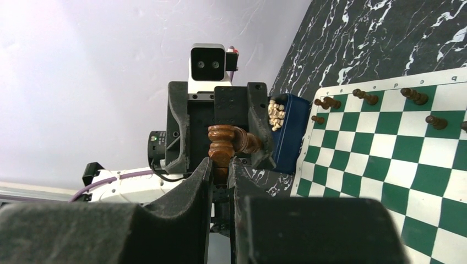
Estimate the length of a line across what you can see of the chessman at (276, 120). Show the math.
Actual span ≈ 7.2 cm
Endpoints: (276, 103), (276, 130)
Span in pixels = 130 − 103 = 27 px
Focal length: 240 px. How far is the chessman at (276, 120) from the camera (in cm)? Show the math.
Distance from the camera = focal length × actual span / span in pixels = 240 × 7.2 / 27 = 64.0 cm
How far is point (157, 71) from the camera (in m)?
0.68
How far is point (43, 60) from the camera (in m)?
0.60
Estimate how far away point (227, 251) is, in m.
0.74
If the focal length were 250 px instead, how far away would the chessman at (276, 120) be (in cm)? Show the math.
Distance from the camera = focal length × actual span / span in pixels = 250 × 7.2 / 27 = 66.7 cm
